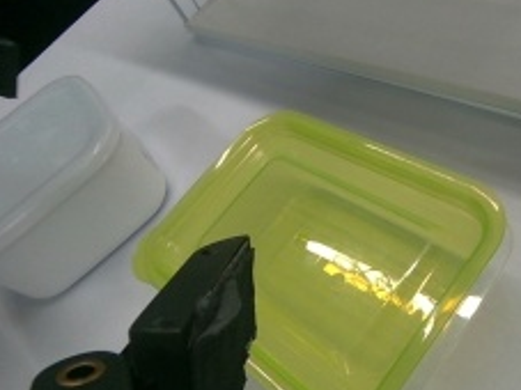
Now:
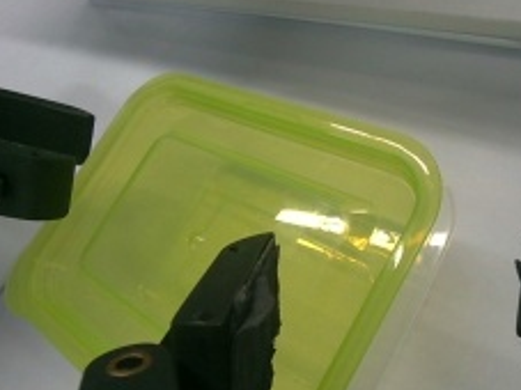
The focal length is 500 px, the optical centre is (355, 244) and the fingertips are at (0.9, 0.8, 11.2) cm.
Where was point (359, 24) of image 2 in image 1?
[436, 93]
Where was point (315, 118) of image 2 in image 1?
[405, 159]
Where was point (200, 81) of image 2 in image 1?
[313, 121]
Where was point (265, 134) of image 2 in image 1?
[363, 168]
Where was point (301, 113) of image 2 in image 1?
[393, 154]
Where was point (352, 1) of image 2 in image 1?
[433, 75]
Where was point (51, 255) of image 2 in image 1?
[173, 236]
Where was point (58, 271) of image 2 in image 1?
[175, 249]
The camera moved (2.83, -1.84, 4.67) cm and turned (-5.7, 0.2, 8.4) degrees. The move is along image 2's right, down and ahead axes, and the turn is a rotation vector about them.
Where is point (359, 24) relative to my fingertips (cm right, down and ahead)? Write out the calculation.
Same point in image 1: (436, 93)
Lens distortion: small
Without the rotation = (436, 93) rotated by (5.7, -0.2, -8.4) degrees = (410, 26)
Disparity in x = 410 - 359 = 51 px
Pixels from centre = 410 - 355 = 55 px
Depth = (focal length · move right - pixels from centre · move ahead) / disparity = (500 · 2.83 - 55 · 4.67) / 51 = (1415 - 256.85) / 51 = 1158.15 / 51 = 22.7 cm
Right of the camera = (x - centre x) · depth / focal length = (359 - 355) · 22.7 / 500 = 0.2 cm
Down from the camera = (y - centre y) · depth / focal length = (24 - 244) · 22.7 / 500 = -10.0 cm
Offset = (right, down, depth) - fingertips = (0.2, -10.0, 22.7) - (0.9, 0.8, 11.2) = (-0.7, -10.8, 11.5) cm
Between the fingers? no
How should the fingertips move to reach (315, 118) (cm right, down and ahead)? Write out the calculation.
Same point in image 1: (405, 159)
Lens distortion: small
Without the rotation = (405, 159) rotated by (5.7, -0.2, -8.4) degrees = (387, 100)
Disparity in x = 387 - 315 = 72 px
Pixels from centre = 387 - 355 = 32 px
Depth = (focal length · move right - pixels from centre · move ahead) / disparity = (500 · 2.83 - 32 · 4.67) / 72 = (1415 - 149.44) / 72 = 1265.56 / 72 = 17.6 cm
Right of the camera = (x - centre x) · depth / focal length = (315 - 355) · 17.6 / 500 = -1.4 cm
Down from the camera = (y - centre y) · depth / focal length = (118 - 244) · 17.6 / 500 = -4.4 cm
Offset = (right, down, depth) - fingertips = (-1.4, -4.4, 17.6) - (0.9, 0.8, 11.2) = (-2.3, -5.2, 6.4) cm
Between the fingers? no
